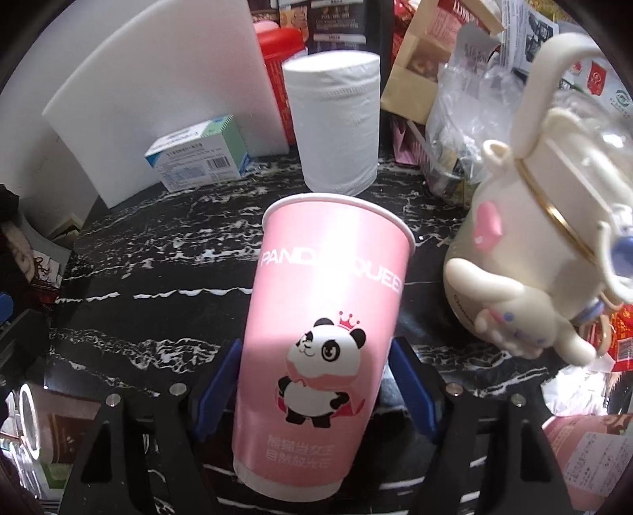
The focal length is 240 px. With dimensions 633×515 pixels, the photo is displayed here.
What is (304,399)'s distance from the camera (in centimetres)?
8.6

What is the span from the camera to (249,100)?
214 mm

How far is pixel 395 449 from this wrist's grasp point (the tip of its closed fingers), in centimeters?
10.5

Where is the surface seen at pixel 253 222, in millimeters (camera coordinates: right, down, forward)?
(-63, -52, 241)

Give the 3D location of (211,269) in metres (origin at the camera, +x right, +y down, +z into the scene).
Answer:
(-0.101, -0.004, 0.222)

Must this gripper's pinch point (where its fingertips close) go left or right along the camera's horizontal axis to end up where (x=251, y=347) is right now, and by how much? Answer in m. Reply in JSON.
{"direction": "left", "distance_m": 0.029}

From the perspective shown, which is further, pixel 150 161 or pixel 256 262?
pixel 150 161

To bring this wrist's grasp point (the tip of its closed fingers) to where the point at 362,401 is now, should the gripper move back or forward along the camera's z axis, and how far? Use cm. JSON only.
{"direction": "back", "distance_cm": 3.6}

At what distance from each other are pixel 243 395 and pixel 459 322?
164 mm

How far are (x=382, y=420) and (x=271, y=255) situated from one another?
0.445 ft

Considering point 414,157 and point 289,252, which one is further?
point 414,157

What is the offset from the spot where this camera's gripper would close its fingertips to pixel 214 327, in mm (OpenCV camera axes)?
(-88, 11, 65)

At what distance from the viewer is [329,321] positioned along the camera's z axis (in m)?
0.091

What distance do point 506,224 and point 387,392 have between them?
0.435ft

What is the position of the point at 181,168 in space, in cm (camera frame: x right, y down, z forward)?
(-17.0, -13.3, 25.6)

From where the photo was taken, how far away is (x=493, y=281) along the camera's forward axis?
0.283 ft

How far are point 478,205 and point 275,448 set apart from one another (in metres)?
0.150

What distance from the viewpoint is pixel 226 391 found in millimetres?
95

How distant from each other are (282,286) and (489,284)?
9.1cm

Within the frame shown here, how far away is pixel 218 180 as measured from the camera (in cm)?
27.8

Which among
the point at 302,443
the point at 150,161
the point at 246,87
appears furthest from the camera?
the point at 150,161

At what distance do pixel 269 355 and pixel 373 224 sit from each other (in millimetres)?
69

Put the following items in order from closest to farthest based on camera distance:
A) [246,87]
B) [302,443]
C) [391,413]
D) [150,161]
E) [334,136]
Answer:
[302,443], [391,413], [334,136], [246,87], [150,161]

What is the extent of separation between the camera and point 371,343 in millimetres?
96

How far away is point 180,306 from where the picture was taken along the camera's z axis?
0.684 feet

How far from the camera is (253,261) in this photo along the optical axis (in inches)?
8.62

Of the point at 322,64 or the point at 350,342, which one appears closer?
the point at 350,342
